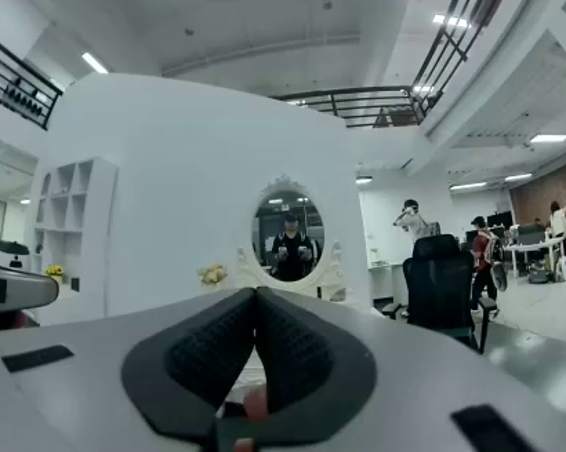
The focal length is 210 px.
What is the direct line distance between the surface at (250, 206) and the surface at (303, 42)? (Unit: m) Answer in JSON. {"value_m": 4.945}
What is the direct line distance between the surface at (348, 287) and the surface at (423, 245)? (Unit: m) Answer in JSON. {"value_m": 0.775}
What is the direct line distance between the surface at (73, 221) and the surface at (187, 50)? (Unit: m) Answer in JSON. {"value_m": 4.841}
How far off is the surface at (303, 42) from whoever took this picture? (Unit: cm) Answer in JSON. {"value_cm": 383.0}
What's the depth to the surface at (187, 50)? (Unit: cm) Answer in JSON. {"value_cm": 356.3}
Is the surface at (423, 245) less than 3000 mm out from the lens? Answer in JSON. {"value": true}
